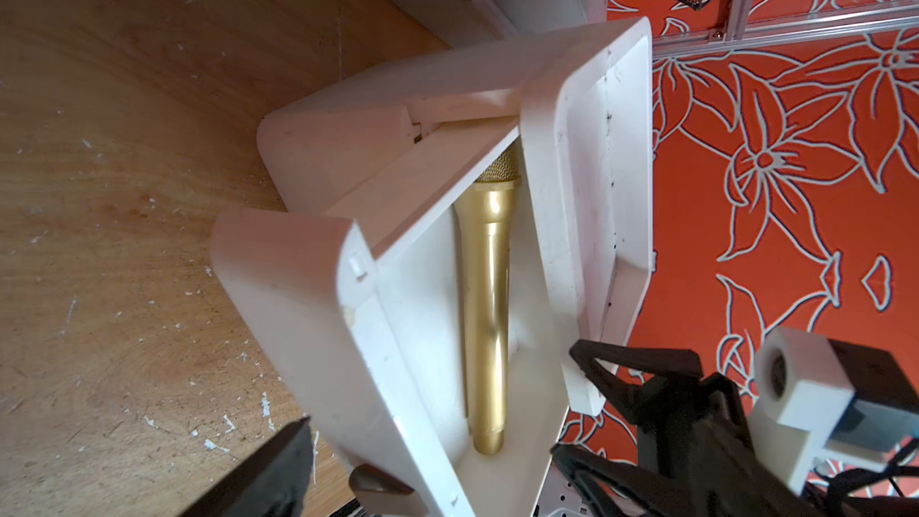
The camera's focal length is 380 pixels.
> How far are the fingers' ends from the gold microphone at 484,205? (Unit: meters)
0.163
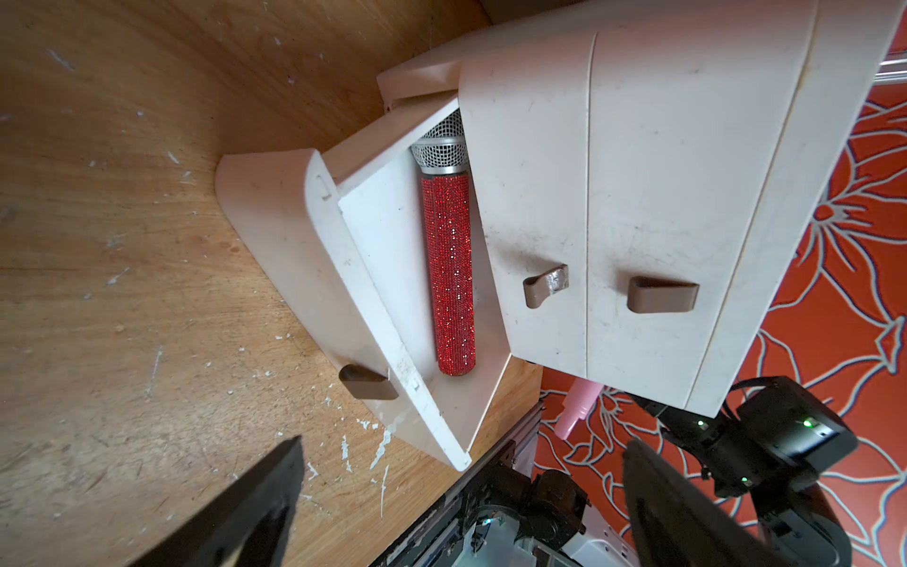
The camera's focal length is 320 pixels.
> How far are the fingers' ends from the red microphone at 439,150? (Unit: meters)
0.191
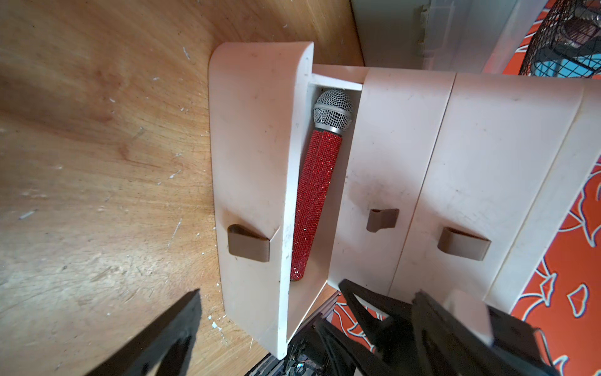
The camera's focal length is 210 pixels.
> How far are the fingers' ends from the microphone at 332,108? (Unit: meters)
0.190
